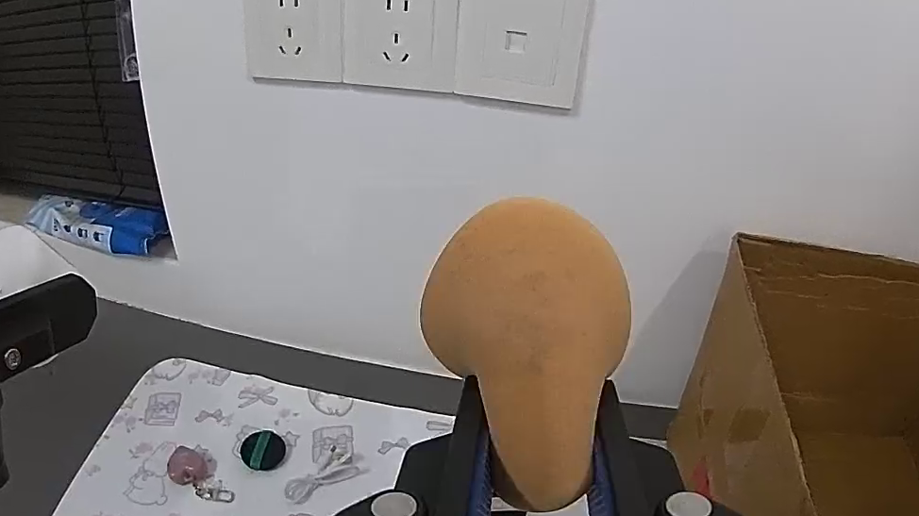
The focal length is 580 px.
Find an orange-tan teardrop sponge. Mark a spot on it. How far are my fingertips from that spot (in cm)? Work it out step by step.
Where the fingertips would meet: pixel (536, 408), depth ≈ 12.9 cm
Orange-tan teardrop sponge: pixel (526, 291), depth ≈ 11.3 cm
Forward = object depth − fingertip depth = 11.3 − 12.9 = -1.6 cm
Right of the fingertips ≈ -0.2 cm
Down from the fingertips ≈ -2.8 cm
Distance = √(forward² + right² + down²) = √((-1.6)² + (-0.2)² + (-2.8)²) = 3.2 cm
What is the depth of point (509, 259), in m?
0.116
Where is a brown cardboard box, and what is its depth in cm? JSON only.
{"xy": [893, 402], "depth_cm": 48.3}
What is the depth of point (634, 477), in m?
0.085
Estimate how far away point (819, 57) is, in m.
0.355
